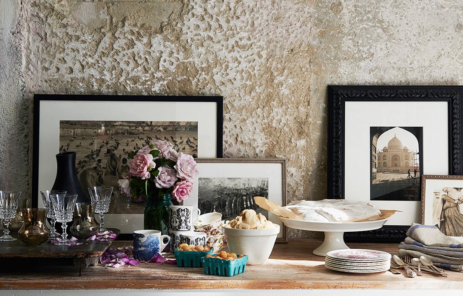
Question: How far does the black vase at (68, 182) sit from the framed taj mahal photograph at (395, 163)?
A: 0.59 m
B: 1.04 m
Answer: B

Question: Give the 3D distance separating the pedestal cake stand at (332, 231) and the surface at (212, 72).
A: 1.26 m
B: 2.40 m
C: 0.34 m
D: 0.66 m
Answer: D

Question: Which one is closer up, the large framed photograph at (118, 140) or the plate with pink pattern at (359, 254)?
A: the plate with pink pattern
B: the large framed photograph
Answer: A

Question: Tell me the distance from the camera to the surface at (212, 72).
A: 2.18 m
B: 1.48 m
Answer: A

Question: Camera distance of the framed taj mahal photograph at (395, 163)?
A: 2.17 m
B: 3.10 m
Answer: A

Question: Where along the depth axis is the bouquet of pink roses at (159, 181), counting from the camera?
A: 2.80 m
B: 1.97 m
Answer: B

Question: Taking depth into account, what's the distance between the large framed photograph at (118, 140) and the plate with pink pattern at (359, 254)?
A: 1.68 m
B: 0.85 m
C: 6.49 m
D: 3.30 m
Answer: B

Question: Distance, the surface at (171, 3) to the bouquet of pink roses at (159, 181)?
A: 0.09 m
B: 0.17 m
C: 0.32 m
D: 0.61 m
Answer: D

